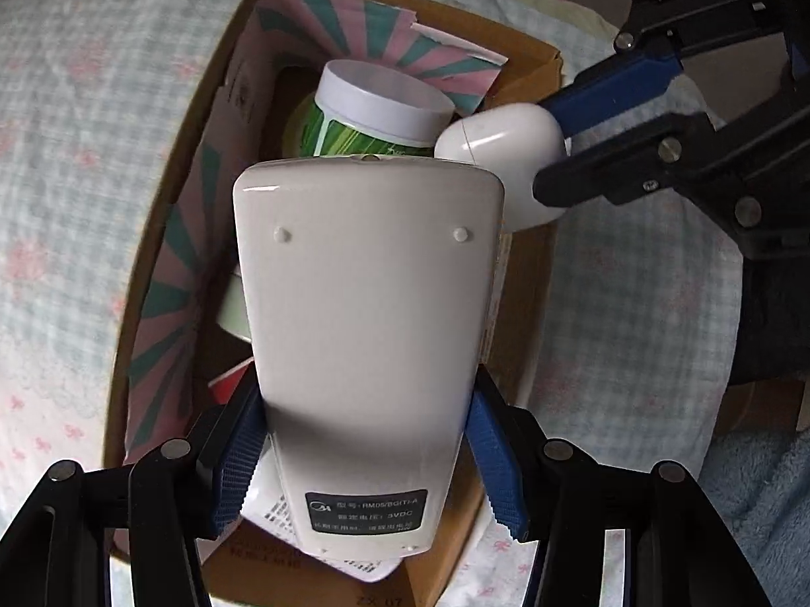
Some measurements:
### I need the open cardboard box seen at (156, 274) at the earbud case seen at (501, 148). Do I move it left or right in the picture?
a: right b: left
a

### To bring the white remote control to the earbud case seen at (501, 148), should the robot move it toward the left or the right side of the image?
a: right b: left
a

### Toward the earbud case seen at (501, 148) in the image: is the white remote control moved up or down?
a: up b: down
a

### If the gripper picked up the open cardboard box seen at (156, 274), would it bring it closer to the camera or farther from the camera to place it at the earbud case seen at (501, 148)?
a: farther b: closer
b

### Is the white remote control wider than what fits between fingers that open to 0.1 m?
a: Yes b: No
b

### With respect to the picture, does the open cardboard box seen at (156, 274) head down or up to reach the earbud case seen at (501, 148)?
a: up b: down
a

